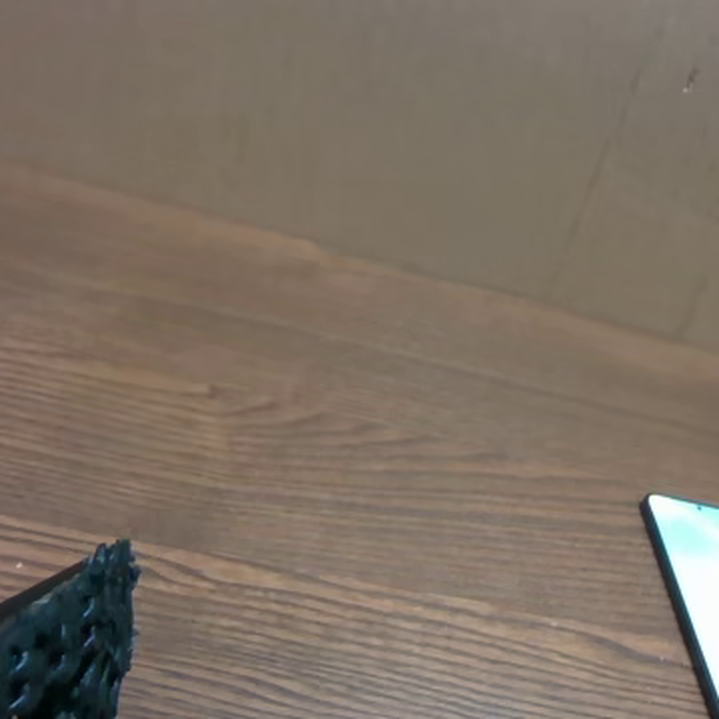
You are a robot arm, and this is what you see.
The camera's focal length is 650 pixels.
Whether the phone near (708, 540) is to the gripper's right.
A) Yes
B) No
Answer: A)
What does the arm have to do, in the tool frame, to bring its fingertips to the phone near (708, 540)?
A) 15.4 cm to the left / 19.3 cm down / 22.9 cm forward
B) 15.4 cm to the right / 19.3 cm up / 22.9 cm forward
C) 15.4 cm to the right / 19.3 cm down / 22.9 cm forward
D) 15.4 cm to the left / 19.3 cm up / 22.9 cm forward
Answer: C)
